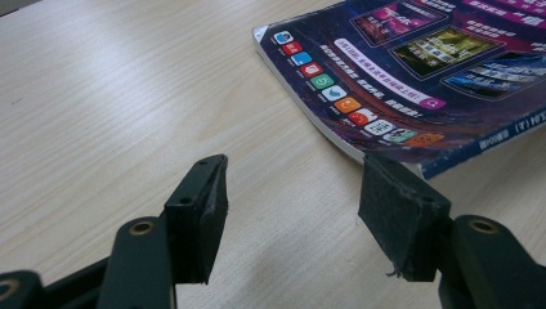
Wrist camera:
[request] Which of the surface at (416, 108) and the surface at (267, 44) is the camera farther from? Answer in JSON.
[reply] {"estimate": "surface at (267, 44)"}
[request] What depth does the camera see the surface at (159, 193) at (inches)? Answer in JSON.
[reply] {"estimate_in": 6.4}
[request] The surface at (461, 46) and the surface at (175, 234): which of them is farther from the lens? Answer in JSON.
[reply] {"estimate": "surface at (461, 46)"}
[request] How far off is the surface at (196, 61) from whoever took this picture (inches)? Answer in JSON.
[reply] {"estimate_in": 9.3}
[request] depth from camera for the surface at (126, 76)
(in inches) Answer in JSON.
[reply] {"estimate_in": 9.3}
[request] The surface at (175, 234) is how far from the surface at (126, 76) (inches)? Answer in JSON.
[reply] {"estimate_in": 8.3}
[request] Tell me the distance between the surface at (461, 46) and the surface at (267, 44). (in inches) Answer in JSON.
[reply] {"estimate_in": 5.4}
